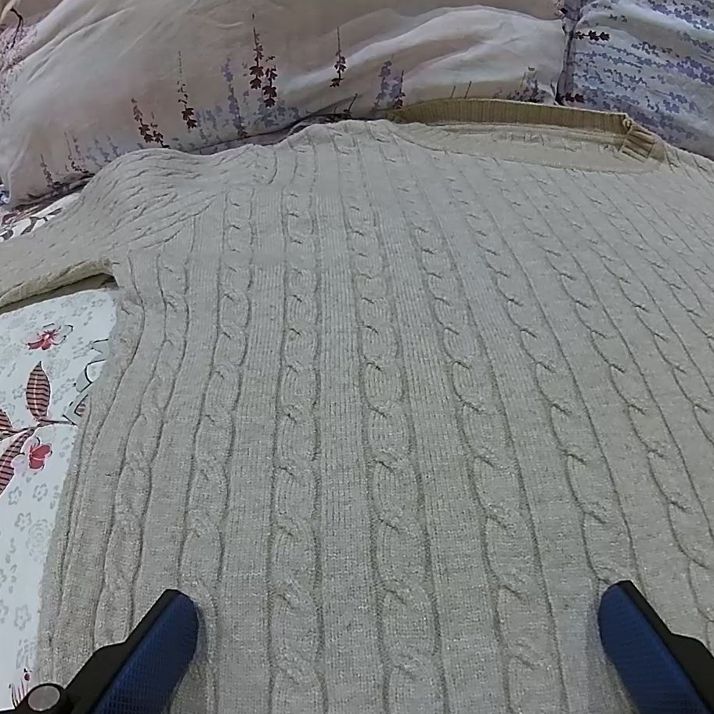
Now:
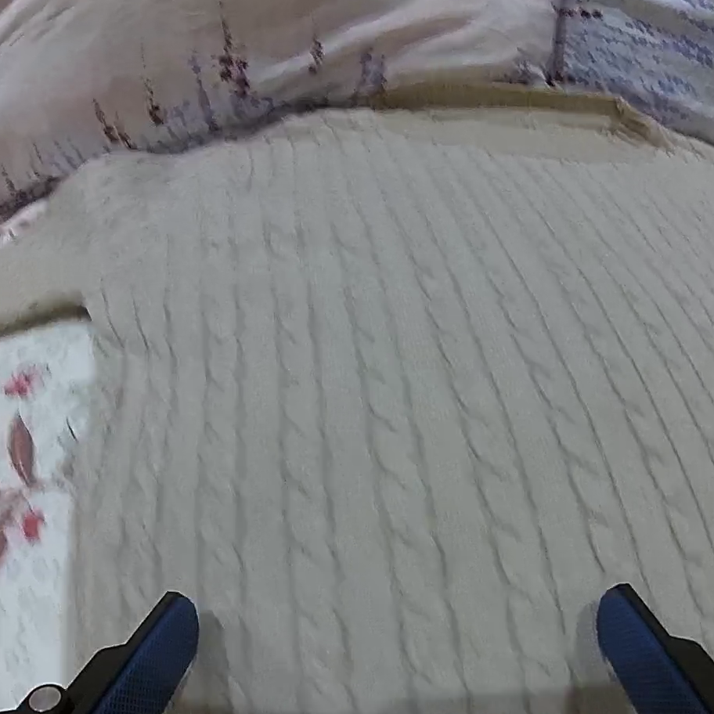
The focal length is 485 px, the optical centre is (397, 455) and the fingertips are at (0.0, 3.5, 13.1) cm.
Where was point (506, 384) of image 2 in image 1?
[506, 378]
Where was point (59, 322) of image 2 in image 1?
[86, 288]
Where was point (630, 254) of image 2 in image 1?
[635, 261]
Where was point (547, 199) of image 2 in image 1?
[553, 206]
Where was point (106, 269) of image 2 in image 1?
[133, 244]
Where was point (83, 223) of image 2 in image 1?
[115, 208]
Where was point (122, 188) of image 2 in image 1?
[154, 179]
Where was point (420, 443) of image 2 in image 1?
[414, 431]
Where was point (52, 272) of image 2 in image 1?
[82, 247]
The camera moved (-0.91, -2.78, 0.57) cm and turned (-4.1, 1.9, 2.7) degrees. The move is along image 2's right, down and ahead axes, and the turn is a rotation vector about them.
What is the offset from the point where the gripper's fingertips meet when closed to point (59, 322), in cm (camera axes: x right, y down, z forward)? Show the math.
Match in image 1: (86, 288)
Lens distortion: too large to triangulate
Depth ≈ 18.7 cm
Right of the camera ≈ -16.5 cm
Down from the camera ≈ -6.4 cm
From the fingertips = (right, down, depth) − fingertips = (-16.5, -6.4, 18.7) − (0.0, 3.5, 13.1) = (-16.5, -9.9, 5.6) cm
Between the fingers? no
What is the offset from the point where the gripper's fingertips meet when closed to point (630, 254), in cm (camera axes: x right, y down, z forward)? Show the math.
Match in image 1: (635, 261)
Lens distortion: too large to triangulate
Depth ≈ 19.4 cm
Right of the camera ≈ 10.9 cm
Down from the camera ≈ -9.4 cm
From the fingertips = (right, down, depth) − fingertips = (10.9, -9.4, 19.4) − (0.0, 3.5, 13.1) = (10.9, -12.9, 6.3) cm
Between the fingers? no
